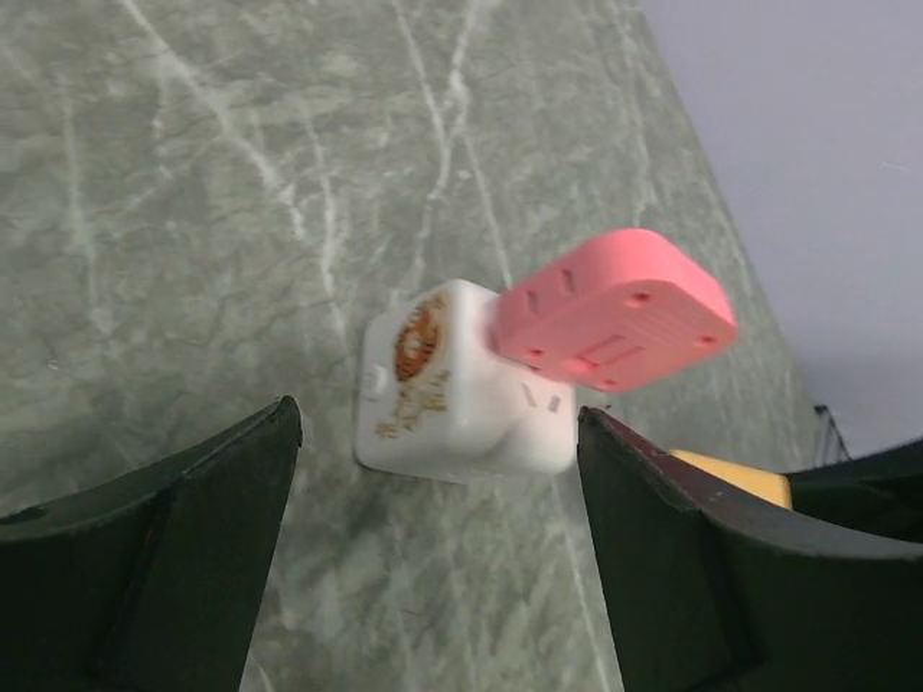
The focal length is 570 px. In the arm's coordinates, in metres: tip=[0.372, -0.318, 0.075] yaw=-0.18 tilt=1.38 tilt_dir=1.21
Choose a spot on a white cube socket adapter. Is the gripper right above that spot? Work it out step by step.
White cube socket adapter: pixel (453, 411)
Where the gripper would land: (320, 454)
Gap right in the picture ~ 0.012 m
Gap up in the picture ~ 0.006 m
Picture right, in the arm's axes = (cos(yaw), sin(yaw)) = (cos(-0.18), sin(-0.18)) = (0.984, -0.179)
Picture up, in the arm's axes = (-sin(yaw), cos(yaw)) = (0.179, 0.984)
Move = gap right * picture right + gap up * picture up = 0.012 * (0.984, -0.179) + 0.006 * (0.179, 0.984) = (0.013, 0.004) m
Target = tip + move = (0.372, -0.318) + (0.013, 0.004) = (0.385, -0.314) m
Length of the move = sqrt(0.013**2 + 0.004**2) = 0.014 m
Lined up (within 0.02 m)? 0.014 < 0.02, so yes
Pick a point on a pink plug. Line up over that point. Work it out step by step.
Pink plug: pixel (620, 313)
Where the gripper would land: (320, 454)
Gap right in the picture ~ 0.030 m
Gap up in the picture ~ 0.028 m
Picture right, in the arm's axes = (cos(yaw), sin(yaw)) = (cos(-0.18), sin(-0.18)) = (0.984, -0.179)
Picture up, in the arm's axes = (-sin(yaw), cos(yaw)) = (0.179, 0.984)
Move = gap right * picture right + gap up * picture up = 0.030 * (0.984, -0.179) + 0.028 * (0.179, 0.984) = (0.035, 0.022) m
Target = tip + move = (0.372, -0.318) + (0.035, 0.022) = (0.407, -0.296) m
Length of the move = sqrt(0.035**2 + 0.022**2) = 0.041 m
Lined up to begin with (within 0.02 m)? 0.041 >= 0.02, so no
